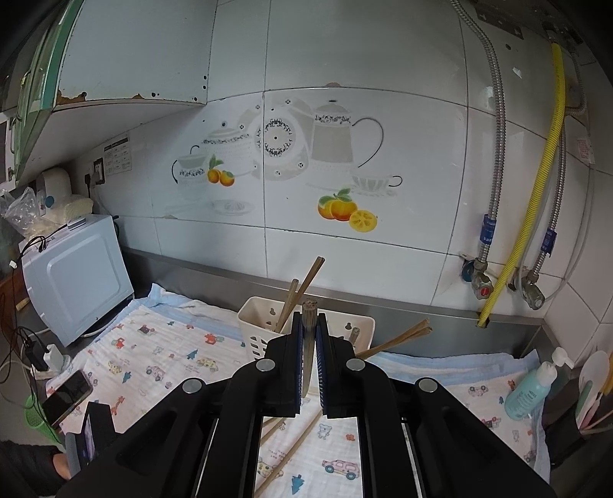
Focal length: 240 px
Operator: Could you tell me how far apart point x=304, y=425 and point x=274, y=367 really are?
Robot: 12.4 in
Operator: Could you tell me how far apart point x=228, y=232 and point x=325, y=203 really are?
Robot: 8.3 in
Operator: Could you tell me how far apart point x=331, y=343 and point x=378, y=158 really are?
Robot: 12.4 in
Operator: distance camera point x=378, y=158
Robot: 12.7 in
Operator: Which is the far one, point x=228, y=232 or point x=325, y=203?
Robot: point x=228, y=232
